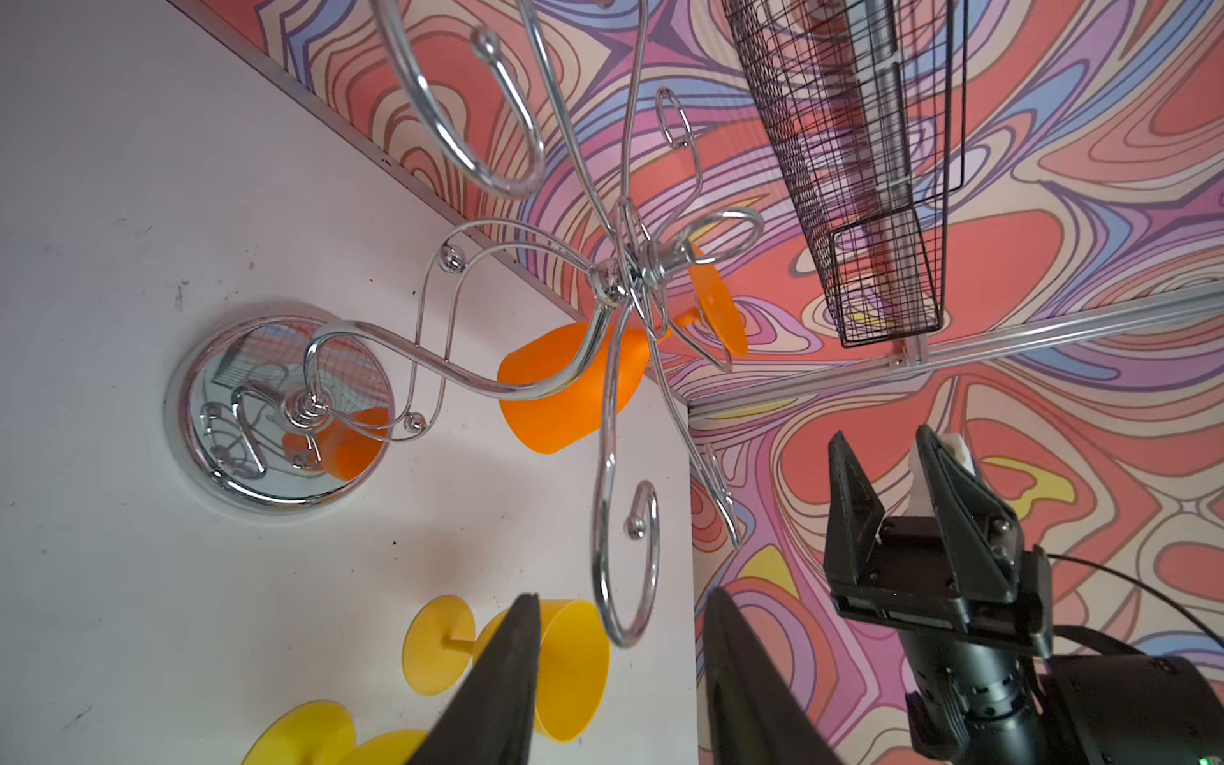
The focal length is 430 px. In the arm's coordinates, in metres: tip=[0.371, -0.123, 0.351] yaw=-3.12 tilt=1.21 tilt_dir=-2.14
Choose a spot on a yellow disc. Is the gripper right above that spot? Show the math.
Yellow disc: at (435, 660)
Where the gripper would land: (159, 602)
Error right in the image ~ 0.200 m
Error up in the image ~ -0.051 m
Image right, in the arm's axes = (cos(yaw), sin(yaw)) = (cos(-3.12), sin(-3.12)) = (-1.000, -0.022)
Image up, in the arm's axes = (-sin(yaw), cos(yaw)) = (0.022, -1.000)
Move = error right * image right + error up * image up = 0.200 * (-1.000, -0.022) + (-0.051) * (0.022, -1.000) = (-0.201, 0.047) m
Goal = tip + move = (0.371, -0.123) + (-0.201, 0.047) = (0.170, -0.076) m
Length of the move = sqrt((-0.201)**2 + 0.047**2) = 0.206 m
Lined up (within 0.02 m)? 0.206 >= 0.02, so no
